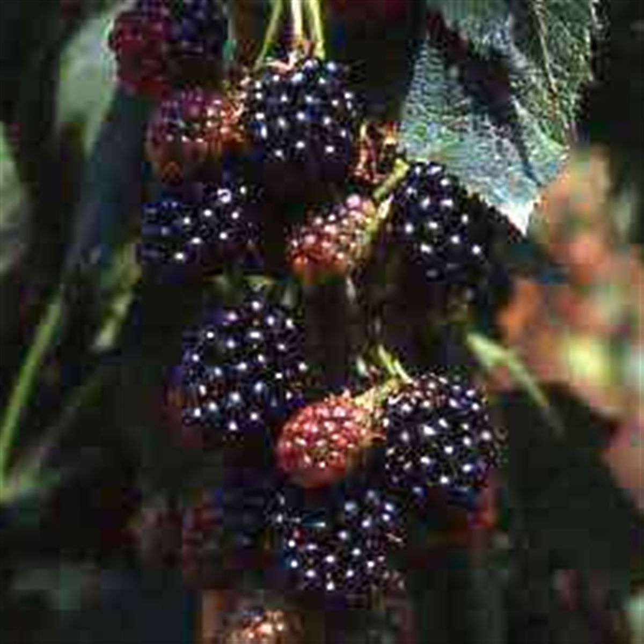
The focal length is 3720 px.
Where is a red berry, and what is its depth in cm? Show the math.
Location: (324, 440)
Edge pixels: (284, 470), (367, 405)
Size in the image = √((367 - 284)² + (470 - 405)²) = 105 px
True size ≈ 1.6 cm
Depth = focal length × true size / size in the image = 3720 × 1.6 / 105 = 56.7 cm
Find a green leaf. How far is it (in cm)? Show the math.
Location: (477, 138)
Edge pixels: (412, 82), (538, 190)
Size in the image = √((538 - 412)² + (190 - 82)²) = 166 px
True size ≈ 2.5 cm
Depth = focal length × true size / size in the image = 3720 × 2.5 / 166 = 56.0 cm
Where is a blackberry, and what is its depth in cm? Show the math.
Location: (240, 375)
Edge pixels: (197, 444), (281, 308)
Size in the image = √((281 - 197)² + (444 - 308)²) = 160 px
True size ≈ 2.4 cm
Depth = focal length × true size / size in the image = 3720 × 2.4 / 160 = 55.8 cm
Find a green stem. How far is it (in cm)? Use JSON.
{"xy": [390, 181], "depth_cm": 57.5}
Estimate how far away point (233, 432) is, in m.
0.57
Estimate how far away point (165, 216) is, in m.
0.57
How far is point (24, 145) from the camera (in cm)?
69.6
